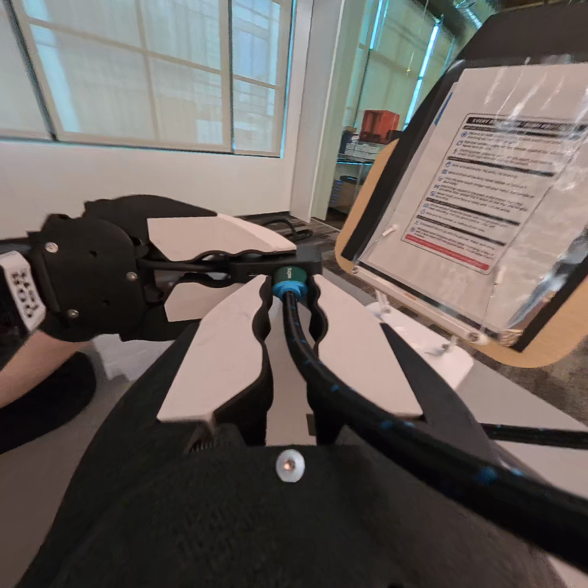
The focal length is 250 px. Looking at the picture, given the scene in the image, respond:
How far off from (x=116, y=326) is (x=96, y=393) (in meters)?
0.257

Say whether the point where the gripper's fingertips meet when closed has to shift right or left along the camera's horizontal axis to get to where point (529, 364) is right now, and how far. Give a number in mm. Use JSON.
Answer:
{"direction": "right", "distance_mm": 276}

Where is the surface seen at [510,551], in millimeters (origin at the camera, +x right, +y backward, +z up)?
(36, -41, -43)

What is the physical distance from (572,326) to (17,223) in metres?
3.083

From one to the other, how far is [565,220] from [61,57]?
2957 mm

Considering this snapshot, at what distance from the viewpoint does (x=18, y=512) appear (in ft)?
0.748

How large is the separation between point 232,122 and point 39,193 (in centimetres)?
189.1

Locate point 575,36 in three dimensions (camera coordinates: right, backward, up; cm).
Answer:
(33.1, -28.9, 30.2)

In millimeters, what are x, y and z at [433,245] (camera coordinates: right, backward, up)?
(202, -359, 70)

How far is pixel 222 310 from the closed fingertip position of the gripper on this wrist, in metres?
0.054

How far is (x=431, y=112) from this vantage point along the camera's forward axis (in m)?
0.361

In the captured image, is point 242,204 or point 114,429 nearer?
point 114,429

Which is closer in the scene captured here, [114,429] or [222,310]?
[114,429]

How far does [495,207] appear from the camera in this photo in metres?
0.312

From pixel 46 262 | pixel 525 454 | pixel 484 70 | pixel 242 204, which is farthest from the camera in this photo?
pixel 242 204

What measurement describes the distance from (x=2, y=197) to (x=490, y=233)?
295.6 cm

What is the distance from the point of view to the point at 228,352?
0.082 metres

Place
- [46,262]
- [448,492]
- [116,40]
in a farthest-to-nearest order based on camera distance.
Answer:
1. [116,40]
2. [46,262]
3. [448,492]

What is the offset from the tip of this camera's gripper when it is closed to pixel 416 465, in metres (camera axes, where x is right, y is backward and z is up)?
(0.026, 0.094, -0.043)

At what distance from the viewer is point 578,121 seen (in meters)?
0.262

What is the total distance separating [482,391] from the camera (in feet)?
1.379

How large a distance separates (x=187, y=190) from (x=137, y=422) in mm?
3073

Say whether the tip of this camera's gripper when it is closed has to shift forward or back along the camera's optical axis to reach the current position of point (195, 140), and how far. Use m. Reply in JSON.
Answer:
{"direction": "forward", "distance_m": 2.423}

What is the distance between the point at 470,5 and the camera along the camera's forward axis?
3238mm

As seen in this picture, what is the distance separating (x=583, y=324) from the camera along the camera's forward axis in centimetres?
26.3

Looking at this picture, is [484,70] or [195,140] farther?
[195,140]

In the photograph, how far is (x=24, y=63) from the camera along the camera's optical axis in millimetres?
1683
